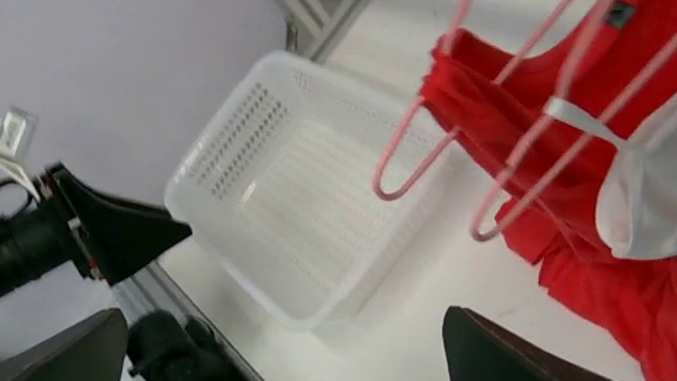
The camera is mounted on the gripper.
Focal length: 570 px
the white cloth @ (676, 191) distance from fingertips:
33.8 cm
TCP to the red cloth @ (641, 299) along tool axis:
19.3 cm
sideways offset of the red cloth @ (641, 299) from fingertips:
Right by 29.9 cm
